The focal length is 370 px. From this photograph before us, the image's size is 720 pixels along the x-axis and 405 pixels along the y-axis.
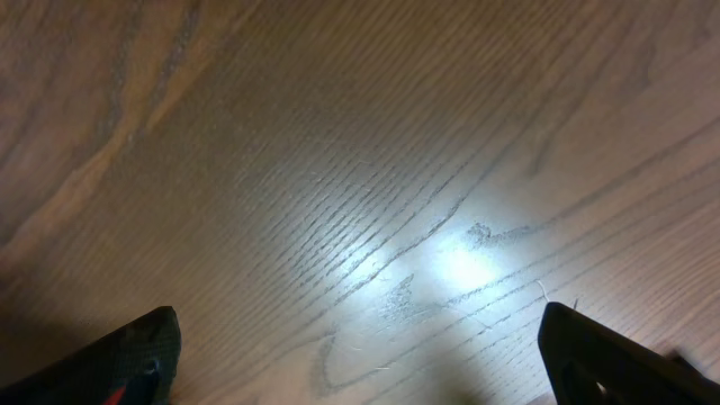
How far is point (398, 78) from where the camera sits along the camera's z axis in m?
0.203

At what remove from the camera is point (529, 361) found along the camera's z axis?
283mm

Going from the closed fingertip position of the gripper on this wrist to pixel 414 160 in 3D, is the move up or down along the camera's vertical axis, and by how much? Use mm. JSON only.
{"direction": "up", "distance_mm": 59}

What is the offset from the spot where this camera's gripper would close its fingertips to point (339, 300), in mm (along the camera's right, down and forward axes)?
(-12, 36, 162)

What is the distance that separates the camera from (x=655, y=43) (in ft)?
0.653

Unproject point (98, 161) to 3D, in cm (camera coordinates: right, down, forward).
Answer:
(-15.5, -2.4, 21.7)

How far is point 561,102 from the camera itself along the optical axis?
0.210 metres

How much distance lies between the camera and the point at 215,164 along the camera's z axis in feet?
0.718

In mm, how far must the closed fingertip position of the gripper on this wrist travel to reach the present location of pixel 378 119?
143

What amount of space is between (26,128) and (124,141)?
0.180 ft

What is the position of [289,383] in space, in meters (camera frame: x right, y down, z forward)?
(-0.053, 0.143, 0.285)

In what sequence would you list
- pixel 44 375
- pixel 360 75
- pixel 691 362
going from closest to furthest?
pixel 44 375, pixel 360 75, pixel 691 362

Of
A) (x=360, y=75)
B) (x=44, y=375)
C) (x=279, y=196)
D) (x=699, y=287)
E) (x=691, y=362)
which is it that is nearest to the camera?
(x=44, y=375)

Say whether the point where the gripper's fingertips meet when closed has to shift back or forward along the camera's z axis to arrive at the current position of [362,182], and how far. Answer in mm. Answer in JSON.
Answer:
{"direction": "forward", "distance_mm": 130}

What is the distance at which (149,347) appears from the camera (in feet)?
0.270

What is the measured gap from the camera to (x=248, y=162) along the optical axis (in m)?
0.219

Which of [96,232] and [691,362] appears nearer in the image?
[96,232]

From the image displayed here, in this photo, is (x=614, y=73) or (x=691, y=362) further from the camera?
(x=691, y=362)

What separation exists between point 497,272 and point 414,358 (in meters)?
0.092

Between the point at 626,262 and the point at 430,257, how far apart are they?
5.43 inches

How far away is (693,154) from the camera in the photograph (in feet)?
0.733

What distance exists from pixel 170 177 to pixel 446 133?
0.551 feet

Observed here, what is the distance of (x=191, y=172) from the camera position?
8.68 inches

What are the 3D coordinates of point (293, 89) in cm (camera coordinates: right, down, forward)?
(-3.6, -6.2, 20.4)

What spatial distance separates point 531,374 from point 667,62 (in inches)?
9.22

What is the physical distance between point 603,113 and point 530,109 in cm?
4.4

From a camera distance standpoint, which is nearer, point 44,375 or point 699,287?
point 44,375
